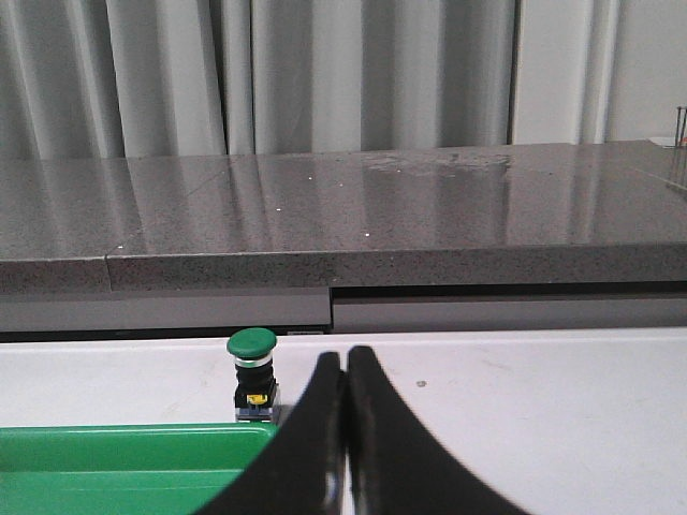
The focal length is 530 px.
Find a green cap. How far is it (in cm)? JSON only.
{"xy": [251, 342], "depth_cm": 41.0}
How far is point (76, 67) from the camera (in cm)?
111.6
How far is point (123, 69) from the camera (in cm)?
109.6
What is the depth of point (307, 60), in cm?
111.8
